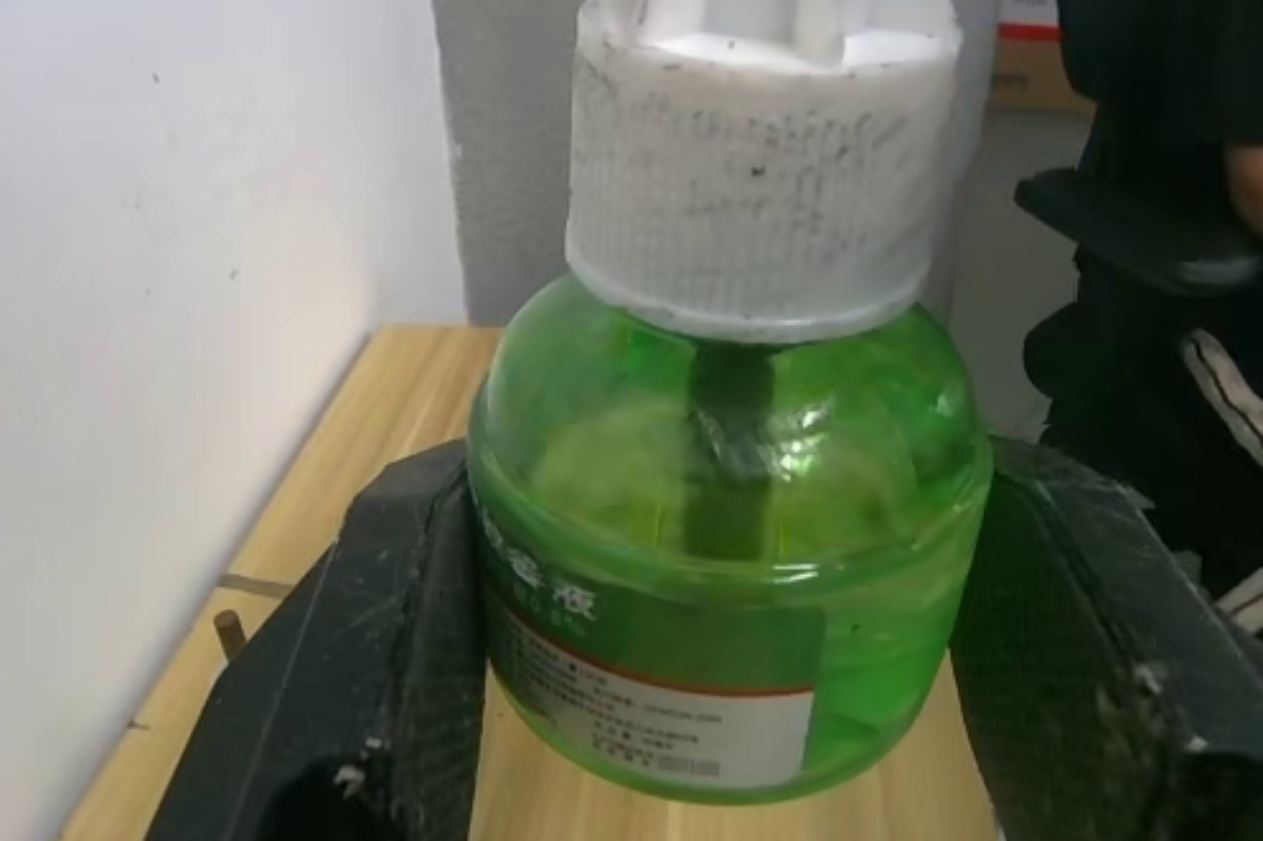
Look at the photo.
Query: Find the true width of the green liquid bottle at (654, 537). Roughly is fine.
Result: 4 cm
